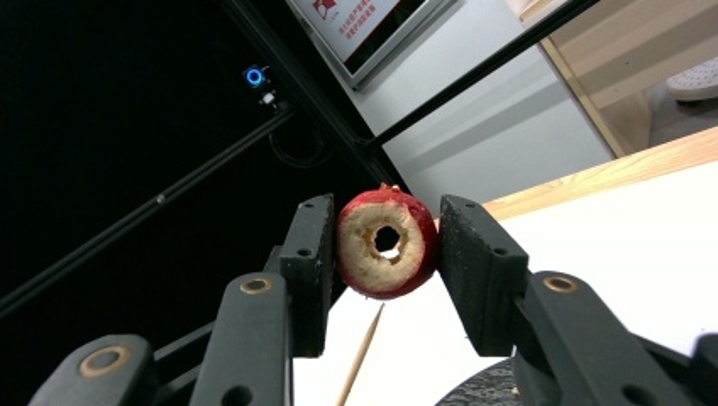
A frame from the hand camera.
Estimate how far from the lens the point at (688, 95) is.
~62 inches.
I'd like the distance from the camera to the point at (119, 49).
~48 inches.
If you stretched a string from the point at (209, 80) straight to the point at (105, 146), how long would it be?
~17 inches.
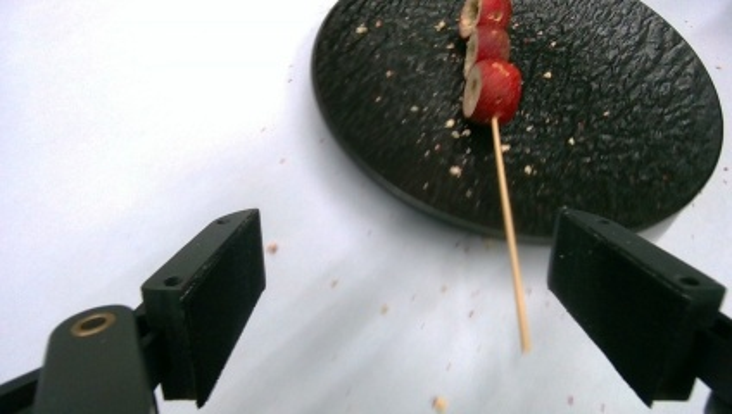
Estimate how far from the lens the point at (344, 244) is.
~7 inches.
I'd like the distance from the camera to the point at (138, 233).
~7 inches.
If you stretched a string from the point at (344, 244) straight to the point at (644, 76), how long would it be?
~7 inches.
